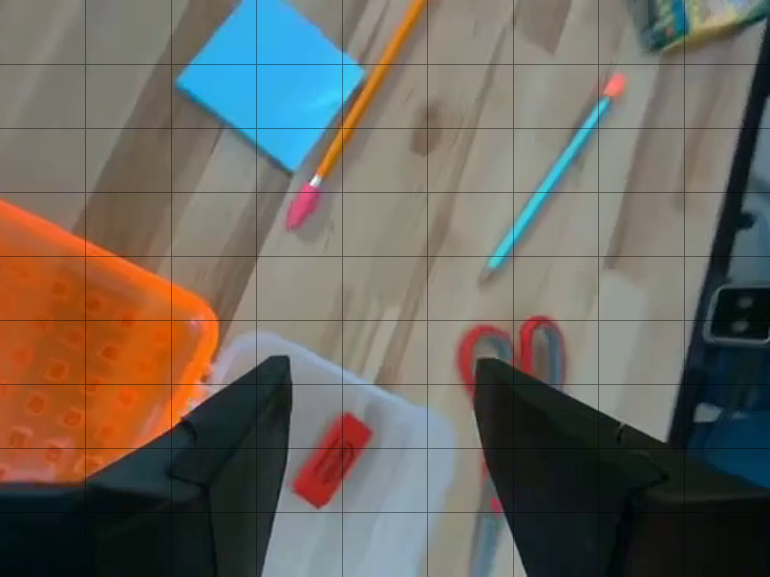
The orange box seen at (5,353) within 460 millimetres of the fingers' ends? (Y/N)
Y
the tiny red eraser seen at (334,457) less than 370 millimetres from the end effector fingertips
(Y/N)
Y
